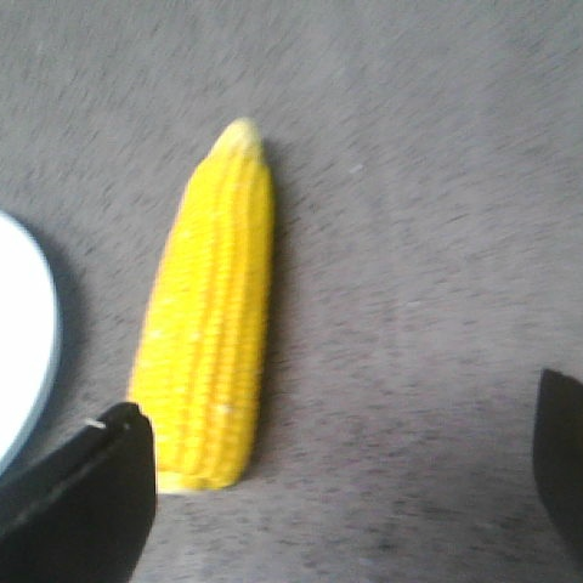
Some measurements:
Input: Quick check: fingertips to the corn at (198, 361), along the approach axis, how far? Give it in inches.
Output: About 4.2 inches
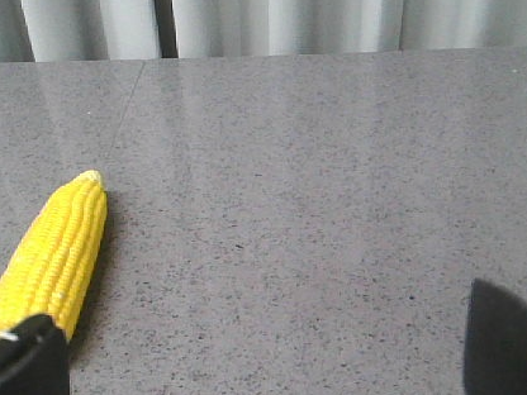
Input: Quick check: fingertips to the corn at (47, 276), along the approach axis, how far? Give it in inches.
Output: About 8.8 inches
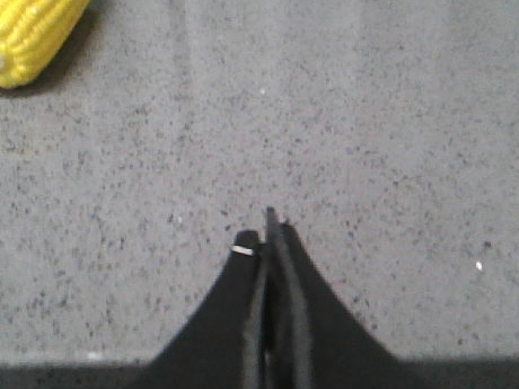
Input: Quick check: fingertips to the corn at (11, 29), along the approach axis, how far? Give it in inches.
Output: About 7.4 inches
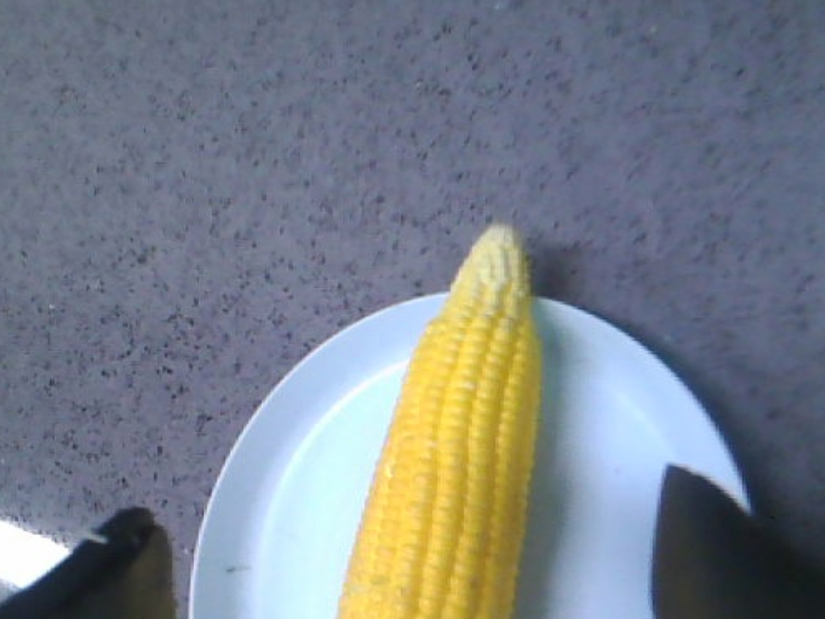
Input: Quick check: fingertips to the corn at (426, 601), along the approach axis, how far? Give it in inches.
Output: About 3.2 inches
